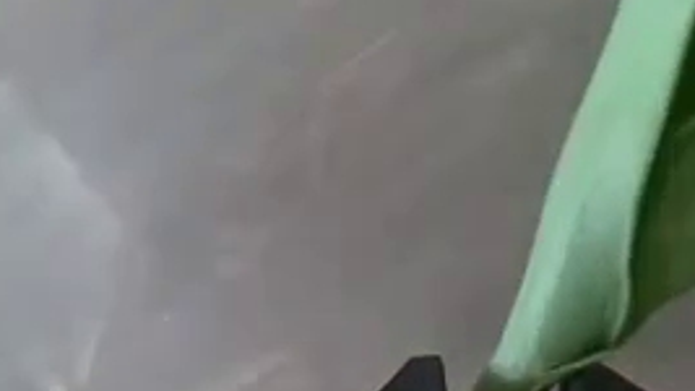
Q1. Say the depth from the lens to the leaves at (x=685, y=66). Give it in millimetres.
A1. Estimated at 96mm.

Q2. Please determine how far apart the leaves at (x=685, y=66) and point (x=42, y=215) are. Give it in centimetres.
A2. About 8.7cm, straight-line.

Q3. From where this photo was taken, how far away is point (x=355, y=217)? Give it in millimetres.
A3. It's about 115mm away.

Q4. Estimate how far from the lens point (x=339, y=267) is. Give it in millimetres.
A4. It's about 117mm away.

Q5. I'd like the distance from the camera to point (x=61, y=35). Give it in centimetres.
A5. It's 11.6cm away.

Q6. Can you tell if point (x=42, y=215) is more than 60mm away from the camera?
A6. Yes.

